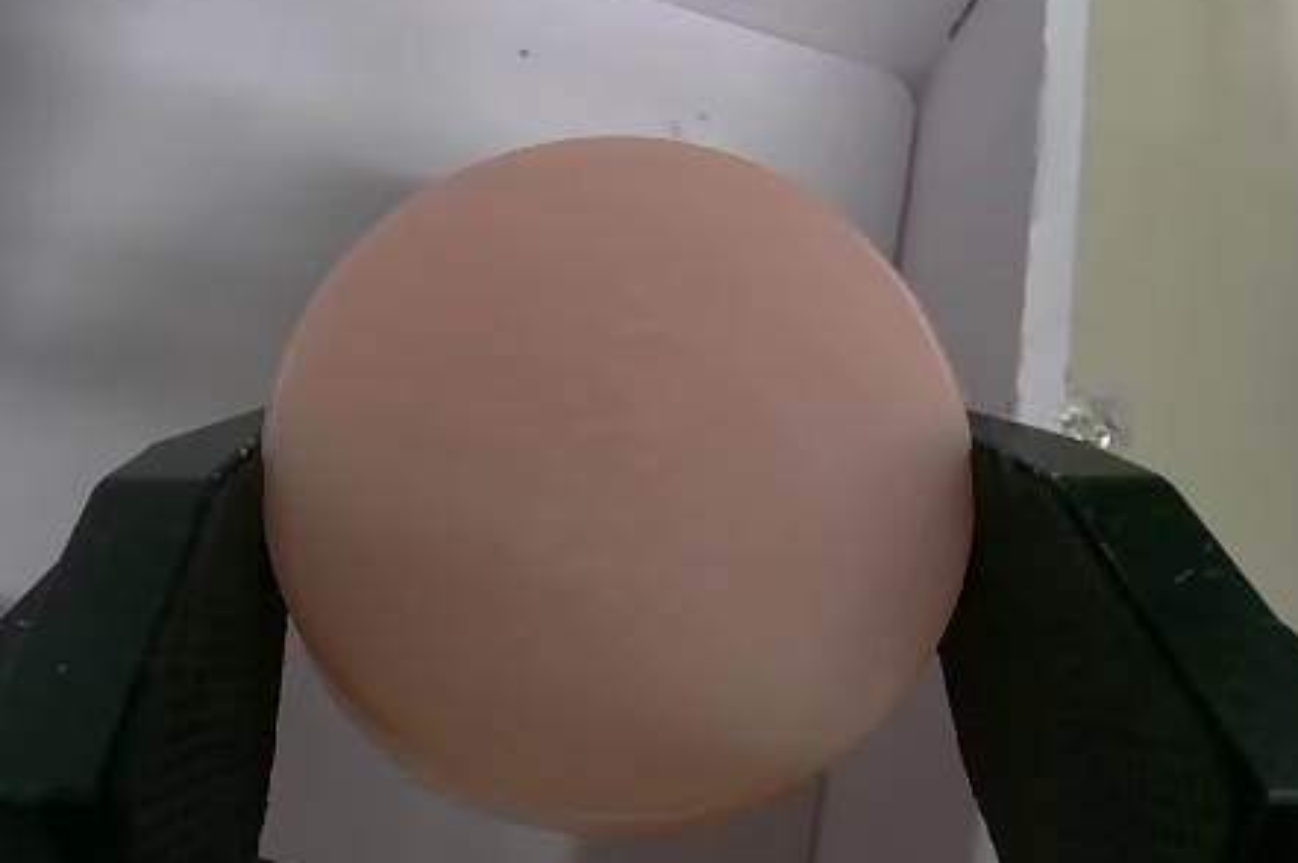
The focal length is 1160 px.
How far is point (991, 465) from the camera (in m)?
0.086
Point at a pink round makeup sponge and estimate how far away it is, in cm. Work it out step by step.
Position in the image: (621, 435)
Edges: (307, 638), (927, 329)
Span in pixels = sqrt((927 - 307)^2 + (638 - 329)^2) = 693 px
Physical span ≈ 5.4 cm
Distance = focal length * physical span / span in pixels = 1160 * 5.4 / 693 = 9.0 cm
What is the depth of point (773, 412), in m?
0.088
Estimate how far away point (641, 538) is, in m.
0.085
